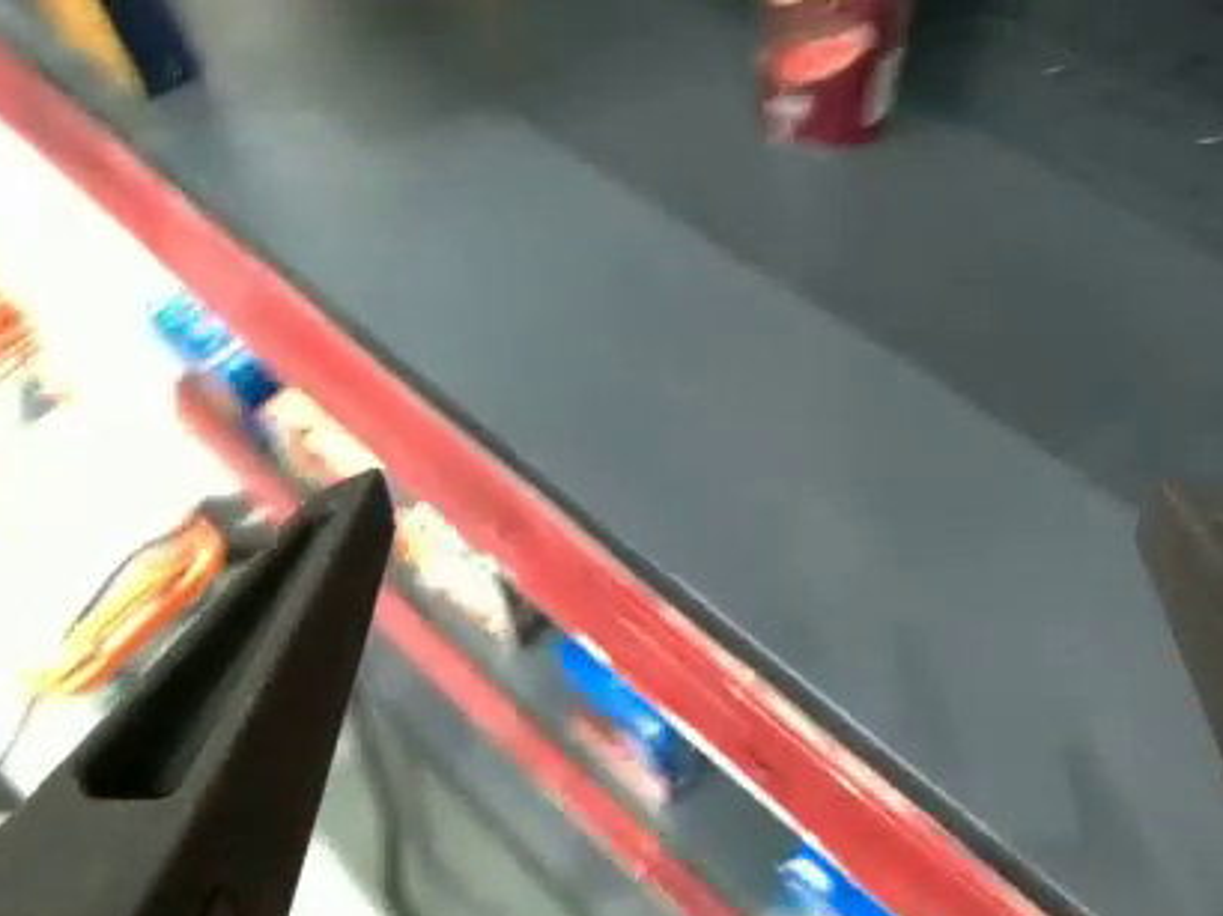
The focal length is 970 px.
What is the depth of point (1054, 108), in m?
0.441
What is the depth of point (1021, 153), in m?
0.447
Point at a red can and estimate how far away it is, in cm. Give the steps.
Location: (821, 73)
Edge pixels: (762, 73), (899, 73)
Size in the image = 899 − 762 = 137 px
Real size ≈ 6.2 cm
Distance = focal length × real size ÷ size in the image = 970 × 6.2 ÷ 137 = 43.9 cm
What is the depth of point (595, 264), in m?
0.418
